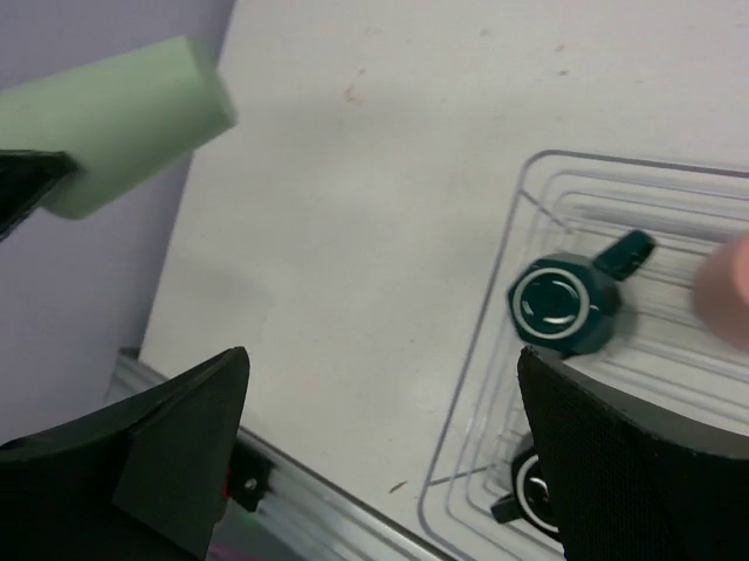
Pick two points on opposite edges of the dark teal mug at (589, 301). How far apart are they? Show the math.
Physical span: about 6.3 cm
Edges: (575, 254), (602, 345)
Span in pixels = sqrt((602 - 575)^2 + (345 - 254)^2) = 95 px
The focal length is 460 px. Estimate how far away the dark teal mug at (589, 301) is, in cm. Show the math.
Depth = focal length * physical span / span in pixels = 460 * 6.3 / 95 = 30.5 cm
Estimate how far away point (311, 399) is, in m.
0.565
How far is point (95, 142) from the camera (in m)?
0.264
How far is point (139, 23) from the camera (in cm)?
67.4
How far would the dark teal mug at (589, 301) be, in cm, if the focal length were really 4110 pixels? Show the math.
Depth = focal length * physical span / span in pixels = 4110 * 6.3 / 95 = 272.6 cm
